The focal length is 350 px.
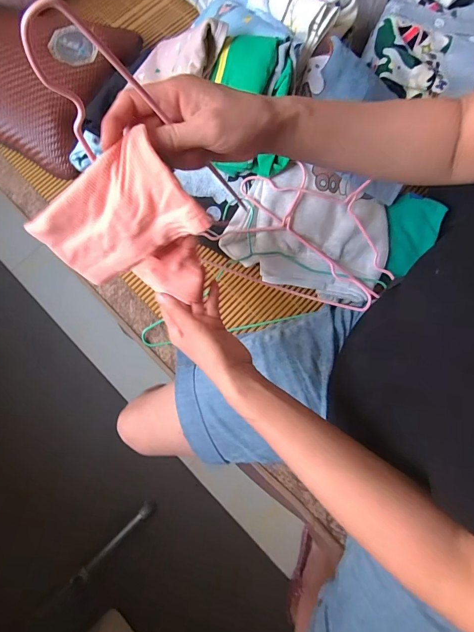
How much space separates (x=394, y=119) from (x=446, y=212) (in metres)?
0.317

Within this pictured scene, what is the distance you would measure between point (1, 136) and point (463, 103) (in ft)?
2.179

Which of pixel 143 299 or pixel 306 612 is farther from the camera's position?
pixel 306 612

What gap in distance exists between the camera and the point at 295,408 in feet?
1.149

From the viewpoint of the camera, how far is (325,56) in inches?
18.35

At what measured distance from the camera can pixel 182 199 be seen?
0.241m

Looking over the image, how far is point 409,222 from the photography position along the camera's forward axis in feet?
1.899

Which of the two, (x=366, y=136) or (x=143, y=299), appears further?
(x=143, y=299)

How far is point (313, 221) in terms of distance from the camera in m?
0.537

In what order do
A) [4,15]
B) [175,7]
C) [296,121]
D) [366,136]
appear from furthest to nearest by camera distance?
[175,7], [4,15], [366,136], [296,121]

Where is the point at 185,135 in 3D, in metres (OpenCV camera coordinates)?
(-0.039, -0.134, 0.239)

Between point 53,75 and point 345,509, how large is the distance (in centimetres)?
71.6

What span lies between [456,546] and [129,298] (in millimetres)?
457

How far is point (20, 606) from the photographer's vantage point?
33.28 inches

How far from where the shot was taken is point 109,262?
0.302 m

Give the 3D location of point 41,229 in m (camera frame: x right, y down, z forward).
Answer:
(-0.169, -0.075, 0.269)

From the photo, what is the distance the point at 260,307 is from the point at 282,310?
0.118ft

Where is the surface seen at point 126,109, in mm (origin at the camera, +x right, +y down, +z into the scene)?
(-80, -151, 228)

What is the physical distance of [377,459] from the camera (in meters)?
0.327

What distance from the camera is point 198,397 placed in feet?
1.602

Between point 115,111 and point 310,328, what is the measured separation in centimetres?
37.0

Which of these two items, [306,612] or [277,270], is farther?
[306,612]

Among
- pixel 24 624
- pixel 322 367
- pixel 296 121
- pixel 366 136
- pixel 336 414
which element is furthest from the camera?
pixel 24 624
